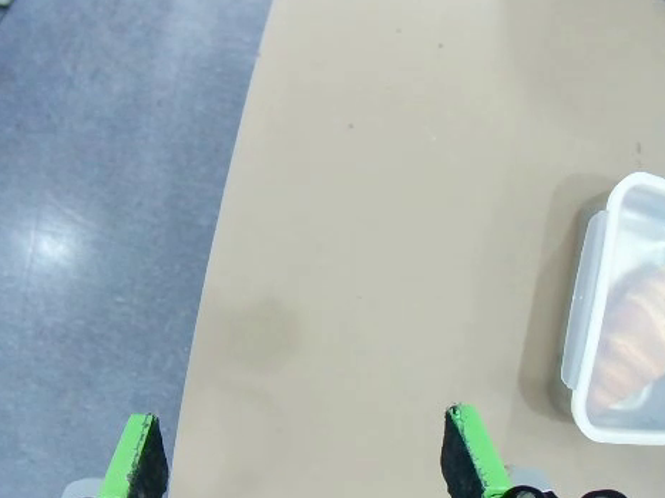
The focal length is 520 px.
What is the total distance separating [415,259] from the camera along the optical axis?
1.193ft

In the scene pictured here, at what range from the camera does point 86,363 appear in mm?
1155

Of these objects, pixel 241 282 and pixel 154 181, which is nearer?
pixel 241 282

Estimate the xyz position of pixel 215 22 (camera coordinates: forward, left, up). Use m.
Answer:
(1.198, 0.291, 0.573)

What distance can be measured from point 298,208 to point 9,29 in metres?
1.35

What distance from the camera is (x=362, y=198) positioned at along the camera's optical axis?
361mm

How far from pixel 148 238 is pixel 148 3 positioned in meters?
0.62

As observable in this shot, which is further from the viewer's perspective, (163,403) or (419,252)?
(163,403)

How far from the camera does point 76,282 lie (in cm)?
116.0

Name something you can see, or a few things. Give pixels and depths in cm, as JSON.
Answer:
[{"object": "lidded container", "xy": [647, 306], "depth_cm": 37.9}]

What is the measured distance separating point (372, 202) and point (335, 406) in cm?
14.6

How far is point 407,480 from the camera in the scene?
35.9 centimetres

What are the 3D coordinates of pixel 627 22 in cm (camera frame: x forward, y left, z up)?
(38.6, -26.5, 21.0)

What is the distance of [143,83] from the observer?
1.19m

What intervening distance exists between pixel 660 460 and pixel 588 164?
0.28 m

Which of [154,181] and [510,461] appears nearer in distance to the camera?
[510,461]

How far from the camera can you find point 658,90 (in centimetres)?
38.7

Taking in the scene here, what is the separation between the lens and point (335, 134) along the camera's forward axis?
360 mm
